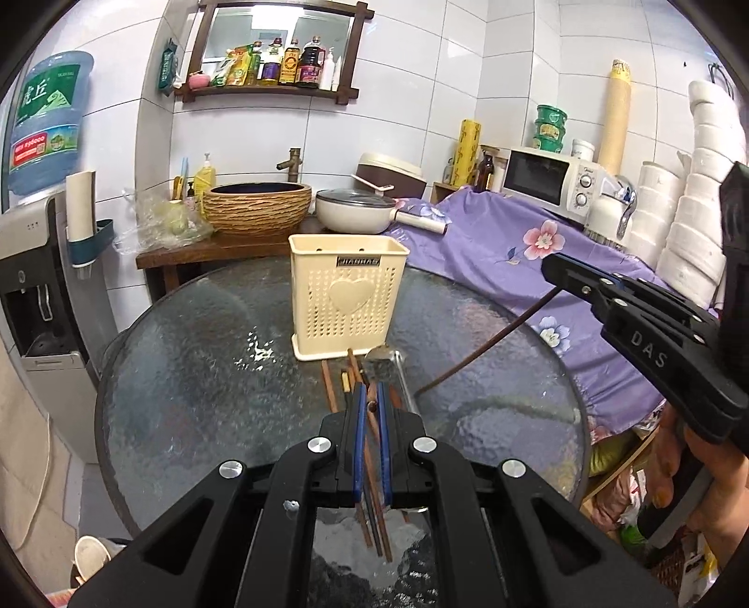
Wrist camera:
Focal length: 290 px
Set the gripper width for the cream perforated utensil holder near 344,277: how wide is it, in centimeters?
13.6 cm.
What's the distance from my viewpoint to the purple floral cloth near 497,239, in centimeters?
99.9 cm.
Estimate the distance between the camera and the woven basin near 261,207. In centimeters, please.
75.5 cm.
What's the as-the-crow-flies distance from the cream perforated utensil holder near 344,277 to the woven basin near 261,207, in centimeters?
57.6 cm.
